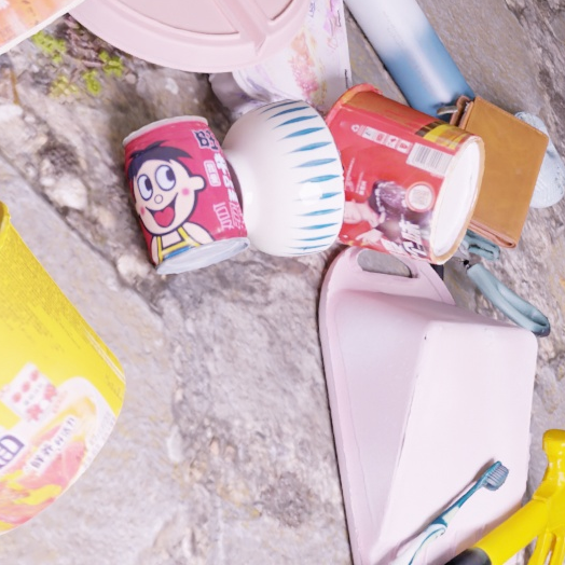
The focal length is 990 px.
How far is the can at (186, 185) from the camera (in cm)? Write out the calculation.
Edge pixels: (160, 120), (206, 266)
Physical span ≈ 10.4 cm
Apparent span = √((206 - 160)² + (266 - 120)²) = 153 px
Distance from the camera = focal length · physical span / apparent span = 990 · 10.4 / 153 = 67.3 cm
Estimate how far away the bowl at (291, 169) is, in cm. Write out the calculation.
Edge pixels: (283, 101), (283, 257)
Physical span ≈ 11.3 cm
Apparent span = 257 - 101 = 156 px
Distance from the camera = focal length · physical span / apparent span = 990 · 11.3 / 156 = 71.7 cm
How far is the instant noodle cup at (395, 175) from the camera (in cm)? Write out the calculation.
Edge pixels: (372, 87), (373, 250)
Physical span ≈ 13.2 cm
Apparent span = √((373 - 372)² + (250 - 87)²) = 163 px
Distance from the camera = focal length · physical span / apparent span = 990 · 13.2 / 163 = 80.2 cm
